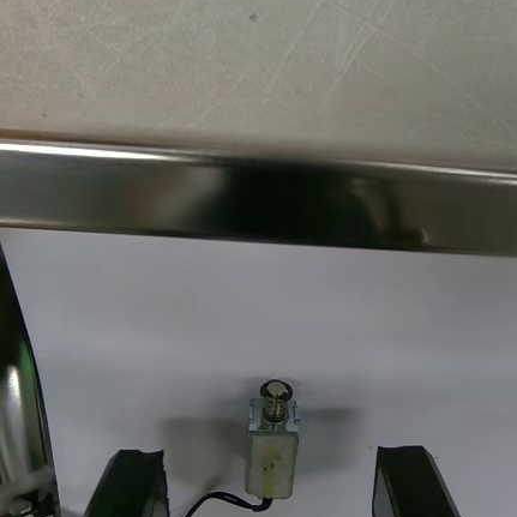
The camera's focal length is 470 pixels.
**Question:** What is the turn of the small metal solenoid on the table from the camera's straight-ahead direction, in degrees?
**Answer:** 4

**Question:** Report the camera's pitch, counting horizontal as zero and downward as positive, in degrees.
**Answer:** 67

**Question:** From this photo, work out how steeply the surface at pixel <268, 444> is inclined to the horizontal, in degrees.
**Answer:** 4

